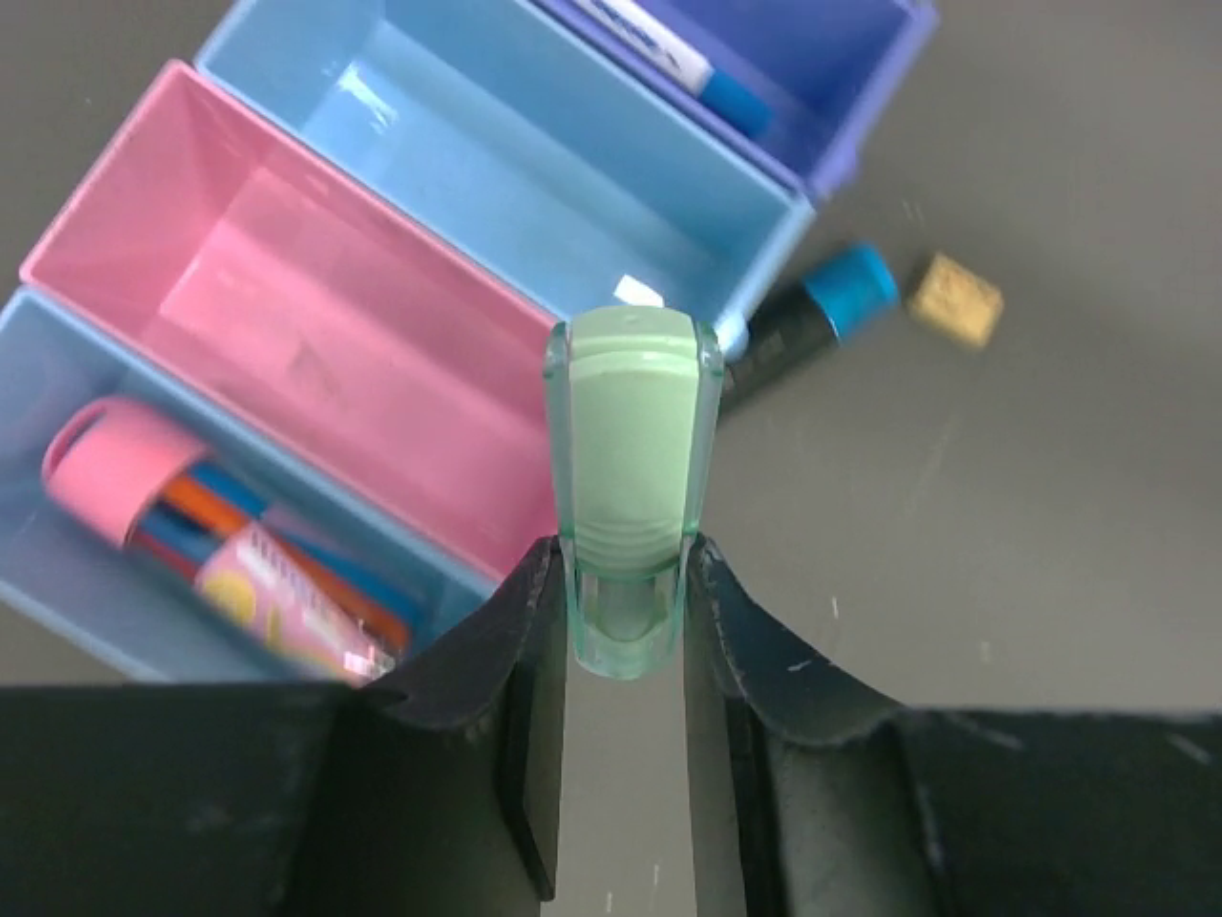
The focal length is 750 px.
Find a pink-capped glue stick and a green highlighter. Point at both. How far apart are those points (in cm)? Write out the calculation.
Pink-capped glue stick: pixel (115, 469), depth ≈ 22.8 cm
Green highlighter: pixel (631, 478), depth ≈ 12.0 cm
Gap across the image ≈ 15.8 cm
Depth gap = 22.8 - 12.0 = 10.8 cm
Distance = √(gap across the image² + depth gap²) = √(15.8² + 10.8²) = 19.1 cm
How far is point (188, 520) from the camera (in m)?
0.234
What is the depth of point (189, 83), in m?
0.208
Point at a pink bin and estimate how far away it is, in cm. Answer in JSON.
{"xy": [325, 325], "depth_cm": 27.5}
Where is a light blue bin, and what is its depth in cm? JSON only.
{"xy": [58, 574], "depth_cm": 22.1}
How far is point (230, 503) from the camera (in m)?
0.239
